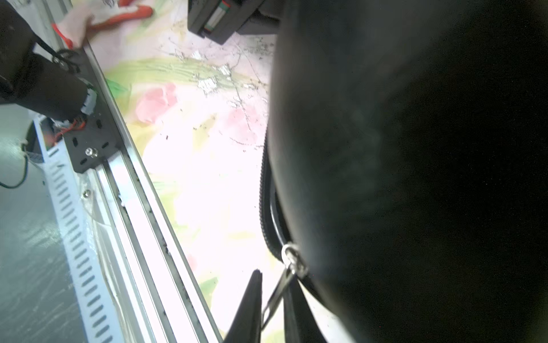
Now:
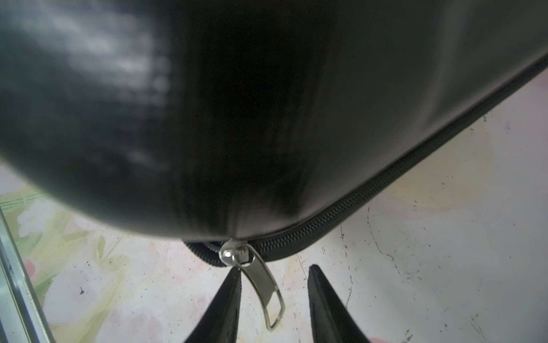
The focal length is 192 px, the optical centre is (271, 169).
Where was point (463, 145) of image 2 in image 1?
out of view
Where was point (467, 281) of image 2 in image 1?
out of view
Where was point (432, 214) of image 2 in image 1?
out of view
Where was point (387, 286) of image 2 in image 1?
out of view
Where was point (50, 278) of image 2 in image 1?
[212, 277]
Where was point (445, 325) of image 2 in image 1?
out of view
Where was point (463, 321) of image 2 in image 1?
out of view
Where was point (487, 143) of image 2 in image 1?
out of view
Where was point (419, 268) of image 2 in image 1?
out of view
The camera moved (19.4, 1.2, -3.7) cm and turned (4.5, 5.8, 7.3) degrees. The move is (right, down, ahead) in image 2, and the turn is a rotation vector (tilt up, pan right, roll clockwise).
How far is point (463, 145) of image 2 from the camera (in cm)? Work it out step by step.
Same point in image 1: out of view, so can't triangulate
Estimated depth ≈ 22.5 cm
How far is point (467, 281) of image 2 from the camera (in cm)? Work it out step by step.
Same point in image 1: out of view, so can't triangulate
Estimated depth ≈ 18.9 cm
